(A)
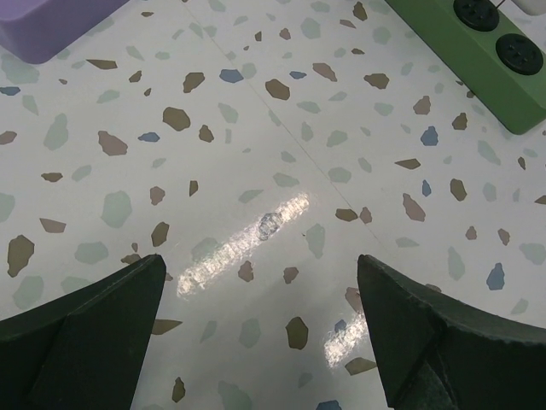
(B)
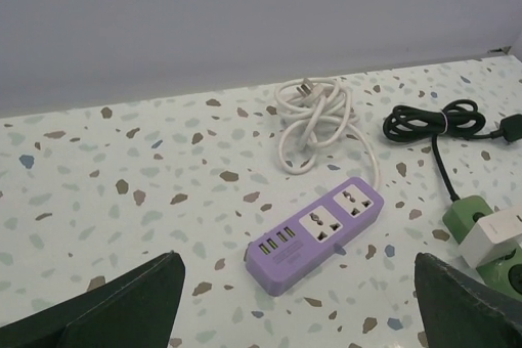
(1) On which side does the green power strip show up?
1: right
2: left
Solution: 1
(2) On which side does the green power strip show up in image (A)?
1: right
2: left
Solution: 1
